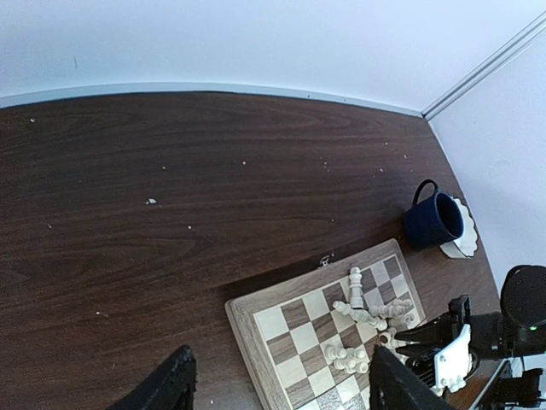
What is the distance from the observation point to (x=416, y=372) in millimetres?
215

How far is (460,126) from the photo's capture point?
2.309 ft

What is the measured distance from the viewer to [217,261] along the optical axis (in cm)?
32.4

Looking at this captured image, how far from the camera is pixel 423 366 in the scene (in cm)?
21.6

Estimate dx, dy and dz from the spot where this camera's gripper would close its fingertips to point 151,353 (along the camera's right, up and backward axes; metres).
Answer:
(-0.135, -0.091, -0.161)

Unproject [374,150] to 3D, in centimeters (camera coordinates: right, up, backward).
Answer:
(18.6, 12.6, -54.3)

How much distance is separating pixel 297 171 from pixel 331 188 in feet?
0.21

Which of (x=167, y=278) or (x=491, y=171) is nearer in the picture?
(x=167, y=278)

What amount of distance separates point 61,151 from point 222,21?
10.75 inches

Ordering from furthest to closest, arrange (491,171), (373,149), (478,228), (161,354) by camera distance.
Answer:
(478,228) → (491,171) → (373,149) → (161,354)

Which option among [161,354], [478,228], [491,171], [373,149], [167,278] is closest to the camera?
[161,354]

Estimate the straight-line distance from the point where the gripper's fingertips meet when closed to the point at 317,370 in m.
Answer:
0.25

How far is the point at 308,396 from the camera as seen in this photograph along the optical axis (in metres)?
0.28

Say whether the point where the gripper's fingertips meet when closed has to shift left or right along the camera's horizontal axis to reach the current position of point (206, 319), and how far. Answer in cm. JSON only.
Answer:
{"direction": "left", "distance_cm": 8.3}

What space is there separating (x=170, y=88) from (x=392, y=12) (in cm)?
39.5

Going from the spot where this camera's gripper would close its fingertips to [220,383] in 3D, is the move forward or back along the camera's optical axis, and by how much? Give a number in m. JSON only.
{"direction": "forward", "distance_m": 0.179}

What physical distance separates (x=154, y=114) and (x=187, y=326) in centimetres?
27.9

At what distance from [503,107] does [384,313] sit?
0.66m

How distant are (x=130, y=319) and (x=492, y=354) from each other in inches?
15.42

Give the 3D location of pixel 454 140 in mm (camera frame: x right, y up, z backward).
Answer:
(512, 216, -724)

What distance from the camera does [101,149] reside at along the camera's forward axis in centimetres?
30.6

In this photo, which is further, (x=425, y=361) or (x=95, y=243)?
(x=95, y=243)

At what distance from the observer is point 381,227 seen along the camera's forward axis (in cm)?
46.8

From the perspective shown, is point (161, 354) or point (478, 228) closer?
point (161, 354)

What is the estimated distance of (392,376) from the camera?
7.1 centimetres

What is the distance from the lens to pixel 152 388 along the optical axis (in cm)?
6.3

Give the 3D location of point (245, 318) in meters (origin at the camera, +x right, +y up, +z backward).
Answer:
(-0.037, -0.110, -0.289)
